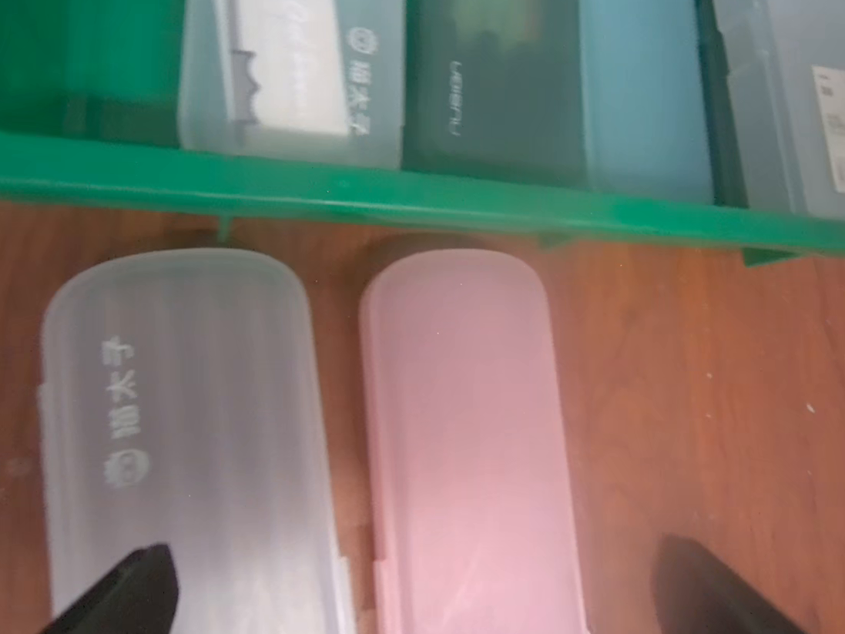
**I want to touch the green storage box at pixel 63,117. How should I move, in my own frame?
[A] left 4.4 in, up 2.1 in, forward 4.0 in [B] left 4.4 in, down 2.1 in, forward 4.0 in [C] right 4.4 in, down 2.1 in, forward 4.0 in [D] right 4.4 in, up 2.1 in, forward 4.0 in**
[A] left 4.4 in, up 2.1 in, forward 4.0 in

**Would the pink pencil case at pixel 468,464 remain out ahead of the end effector after it moves 5.3 in forward?
[A] No [B] Yes**
[A] No

**Sideways move to line up with the pink pencil case at pixel 468,464, please.**
Right 0.7 in.

